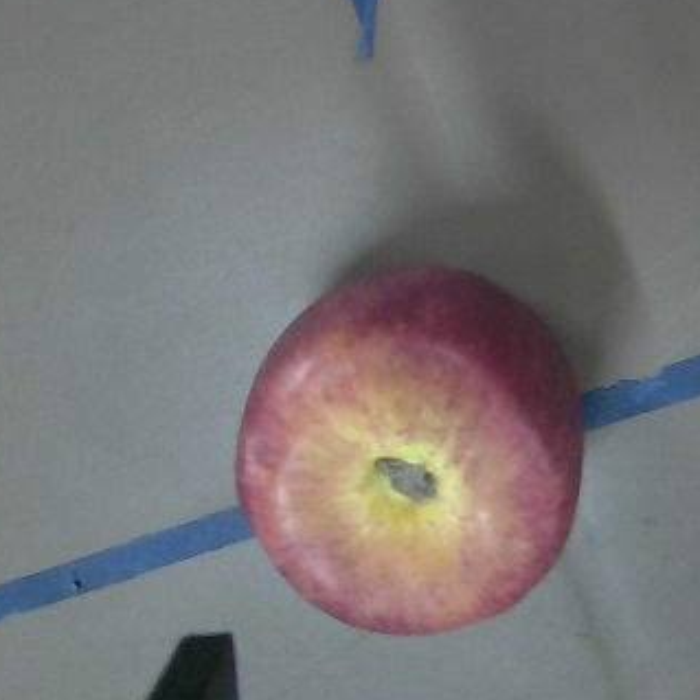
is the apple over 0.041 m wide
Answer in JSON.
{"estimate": true}
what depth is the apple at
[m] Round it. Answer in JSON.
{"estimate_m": 0.19}
